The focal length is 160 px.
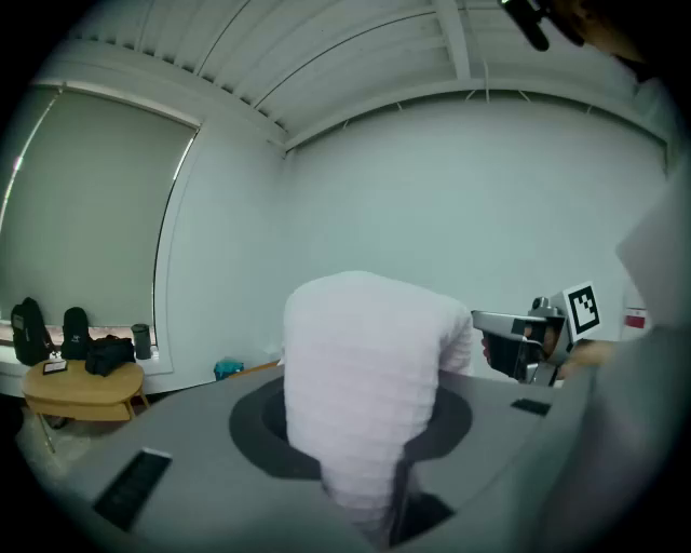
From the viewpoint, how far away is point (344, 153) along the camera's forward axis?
1284 mm

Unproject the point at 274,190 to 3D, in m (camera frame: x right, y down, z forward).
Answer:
(-0.794, -0.956, 1.601)

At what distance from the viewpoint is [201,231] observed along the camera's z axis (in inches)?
41.15

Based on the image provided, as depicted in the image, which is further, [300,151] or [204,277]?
[300,151]

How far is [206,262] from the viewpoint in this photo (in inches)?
43.40

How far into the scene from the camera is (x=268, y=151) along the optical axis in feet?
4.803

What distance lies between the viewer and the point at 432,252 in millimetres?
894

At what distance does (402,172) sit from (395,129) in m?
0.497

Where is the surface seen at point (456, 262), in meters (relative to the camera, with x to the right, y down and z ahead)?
(0.622, -0.078, 0.823)

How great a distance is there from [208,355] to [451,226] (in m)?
2.076

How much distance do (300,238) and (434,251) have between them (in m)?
1.092

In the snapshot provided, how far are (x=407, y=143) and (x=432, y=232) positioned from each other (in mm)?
780

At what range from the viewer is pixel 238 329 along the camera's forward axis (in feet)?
4.365

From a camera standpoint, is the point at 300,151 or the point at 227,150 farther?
the point at 300,151

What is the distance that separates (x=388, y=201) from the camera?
41.54 inches

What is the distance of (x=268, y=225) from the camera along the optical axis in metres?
1.575
